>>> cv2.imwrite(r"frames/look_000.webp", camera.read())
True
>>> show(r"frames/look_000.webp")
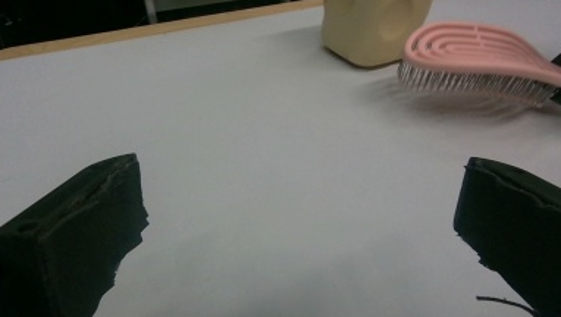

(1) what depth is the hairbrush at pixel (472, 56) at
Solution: 23 cm.
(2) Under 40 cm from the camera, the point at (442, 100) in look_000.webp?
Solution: Yes.
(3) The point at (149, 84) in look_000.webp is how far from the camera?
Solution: 29 cm.
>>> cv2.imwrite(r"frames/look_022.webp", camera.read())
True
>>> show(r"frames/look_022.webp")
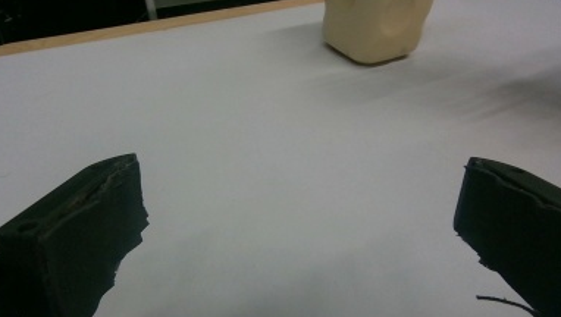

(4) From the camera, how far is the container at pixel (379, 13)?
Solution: 28 cm.
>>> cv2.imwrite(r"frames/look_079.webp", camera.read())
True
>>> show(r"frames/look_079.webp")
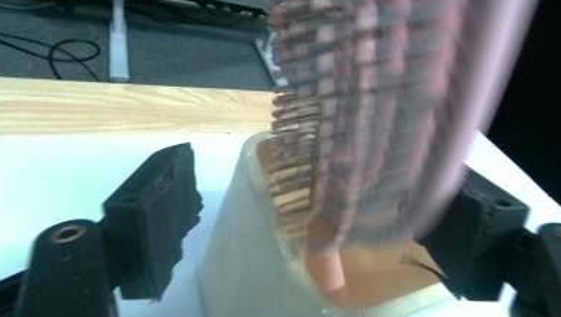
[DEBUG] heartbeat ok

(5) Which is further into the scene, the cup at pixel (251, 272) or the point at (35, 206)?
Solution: The point at (35, 206).
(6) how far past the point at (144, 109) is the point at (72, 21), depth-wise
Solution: 109 cm.
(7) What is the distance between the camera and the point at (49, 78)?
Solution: 112 cm.
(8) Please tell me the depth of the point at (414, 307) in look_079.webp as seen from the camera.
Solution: 10 cm.
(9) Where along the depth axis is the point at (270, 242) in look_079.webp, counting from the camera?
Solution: 10 cm.
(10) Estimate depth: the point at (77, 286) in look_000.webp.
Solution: 6 cm.
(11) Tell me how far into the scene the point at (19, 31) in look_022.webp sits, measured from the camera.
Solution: 130 cm.
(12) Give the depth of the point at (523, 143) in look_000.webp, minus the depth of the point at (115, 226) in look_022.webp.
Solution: 17 cm.
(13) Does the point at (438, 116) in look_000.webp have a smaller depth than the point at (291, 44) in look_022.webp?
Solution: Yes.
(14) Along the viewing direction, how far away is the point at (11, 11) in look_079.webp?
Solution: 130 cm.
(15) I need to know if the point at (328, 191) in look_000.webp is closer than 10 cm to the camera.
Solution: No.
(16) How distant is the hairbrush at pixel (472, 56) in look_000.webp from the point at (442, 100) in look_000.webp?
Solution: 6 cm.
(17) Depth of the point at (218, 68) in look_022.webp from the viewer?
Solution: 31 cm.
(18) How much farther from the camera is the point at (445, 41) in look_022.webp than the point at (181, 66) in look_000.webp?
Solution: 5 cm.
